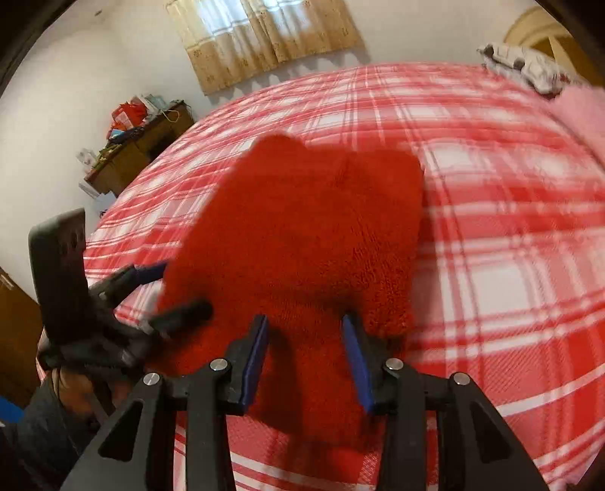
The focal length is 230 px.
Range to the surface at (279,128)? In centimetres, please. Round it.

43

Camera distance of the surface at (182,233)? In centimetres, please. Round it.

29

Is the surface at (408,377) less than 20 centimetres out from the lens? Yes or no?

yes

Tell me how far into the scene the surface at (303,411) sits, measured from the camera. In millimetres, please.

107

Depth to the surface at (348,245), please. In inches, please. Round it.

5

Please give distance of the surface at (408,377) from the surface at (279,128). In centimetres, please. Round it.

49

